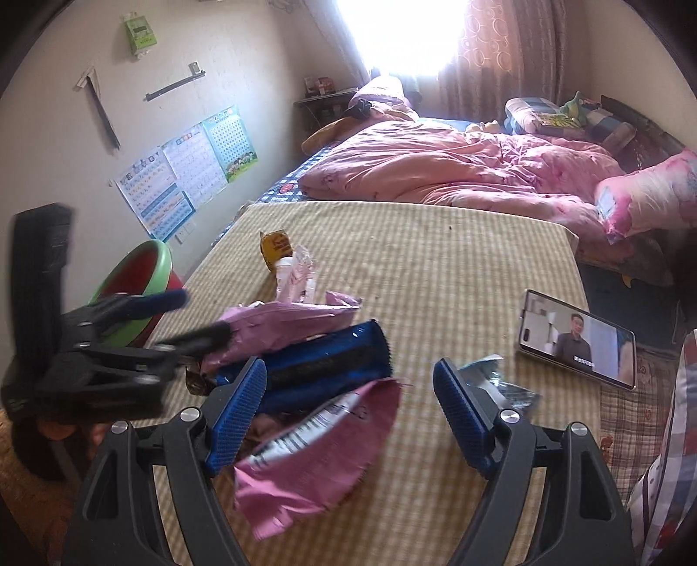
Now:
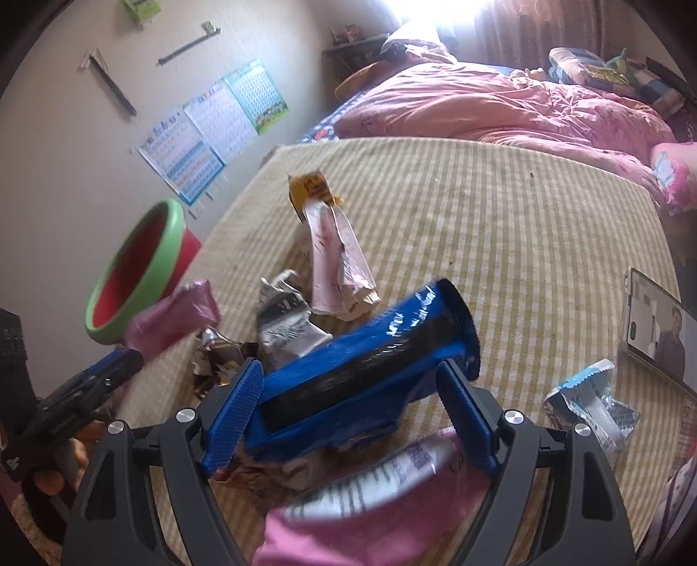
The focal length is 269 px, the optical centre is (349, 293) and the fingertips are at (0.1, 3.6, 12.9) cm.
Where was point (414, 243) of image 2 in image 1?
[351, 284]
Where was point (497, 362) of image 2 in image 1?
[407, 363]
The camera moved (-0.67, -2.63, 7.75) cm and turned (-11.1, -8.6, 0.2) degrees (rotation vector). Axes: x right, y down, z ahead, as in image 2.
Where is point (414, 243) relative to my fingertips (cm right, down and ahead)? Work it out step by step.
Match in image 1: (351, 284)
Lens distortion: too large to triangulate
Depth ≈ 21.1 cm
Right of the camera ≈ 5.3 cm
Down from the camera ≈ -4.1 cm
Offset = (right, down, depth) - fingertips = (5.3, -4.1, 21.1) - (0.1, 3.6, 12.9) = (5.2, -7.7, 8.2) cm
Would the fingertips close on that exact spot? no
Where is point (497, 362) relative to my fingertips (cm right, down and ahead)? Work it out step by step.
Match in image 1: (407, 363)
Lens distortion: too large to triangulate
Depth ≈ 14.7 cm
Right of the camera ≈ 9.4 cm
Down from the camera ≈ 4.3 cm
Offset = (right, down, depth) - fingertips = (9.4, 4.3, 14.7) - (0.1, 3.6, 12.9) = (9.3, 0.7, 1.8) cm
Would the fingertips close on that exact spot? no
